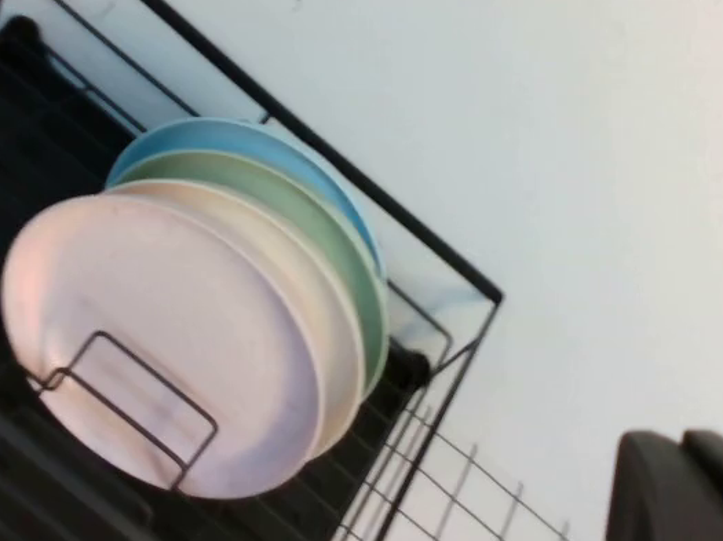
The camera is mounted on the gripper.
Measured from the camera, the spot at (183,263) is 38.7cm away.
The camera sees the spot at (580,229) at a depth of 52.0cm.
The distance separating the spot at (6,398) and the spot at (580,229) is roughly 34.8cm.
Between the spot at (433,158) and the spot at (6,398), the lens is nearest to the spot at (6,398).
